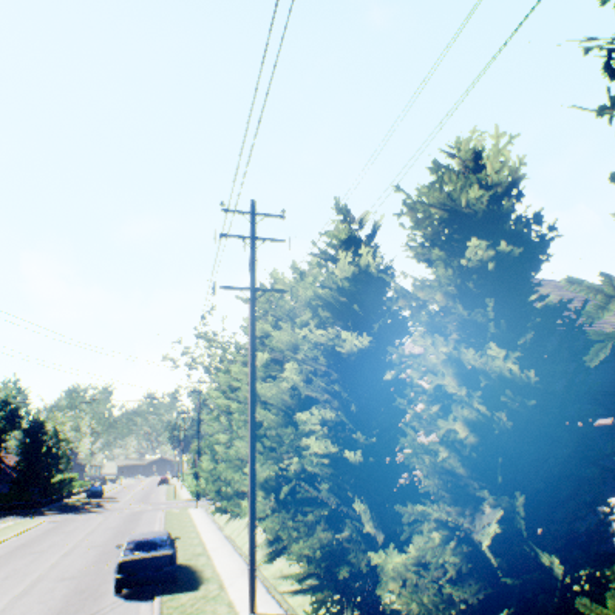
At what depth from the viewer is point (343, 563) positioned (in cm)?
1035

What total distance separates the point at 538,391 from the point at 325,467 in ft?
22.5

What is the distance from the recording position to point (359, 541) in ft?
36.4

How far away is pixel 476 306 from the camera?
7235 mm

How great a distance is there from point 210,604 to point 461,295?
11.9 meters

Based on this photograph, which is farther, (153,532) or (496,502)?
(153,532)

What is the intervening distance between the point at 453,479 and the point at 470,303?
105 inches

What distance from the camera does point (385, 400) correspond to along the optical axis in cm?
1259

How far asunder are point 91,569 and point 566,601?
2039cm

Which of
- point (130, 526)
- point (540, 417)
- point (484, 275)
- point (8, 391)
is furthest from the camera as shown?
point (8, 391)

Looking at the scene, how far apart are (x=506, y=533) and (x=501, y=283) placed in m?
3.64

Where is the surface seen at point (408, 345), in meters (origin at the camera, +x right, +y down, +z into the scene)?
(5.98, 2.24, 28.10)

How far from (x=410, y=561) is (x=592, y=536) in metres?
2.50

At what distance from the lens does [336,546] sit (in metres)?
10.7

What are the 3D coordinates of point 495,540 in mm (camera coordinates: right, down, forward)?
(2570, 3164, 6410)

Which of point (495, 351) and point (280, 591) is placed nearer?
point (495, 351)

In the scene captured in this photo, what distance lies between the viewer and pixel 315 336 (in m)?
12.8

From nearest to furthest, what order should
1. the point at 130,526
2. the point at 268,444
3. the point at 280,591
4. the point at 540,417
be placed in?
the point at 540,417
the point at 280,591
the point at 268,444
the point at 130,526

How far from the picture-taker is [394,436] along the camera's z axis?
12322 mm

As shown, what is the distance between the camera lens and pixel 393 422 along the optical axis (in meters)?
12.0

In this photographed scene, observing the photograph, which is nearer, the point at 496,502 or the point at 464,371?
the point at 496,502

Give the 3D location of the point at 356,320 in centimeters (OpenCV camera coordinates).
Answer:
(137, 38, 1317)

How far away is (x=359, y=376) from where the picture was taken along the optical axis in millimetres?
12380
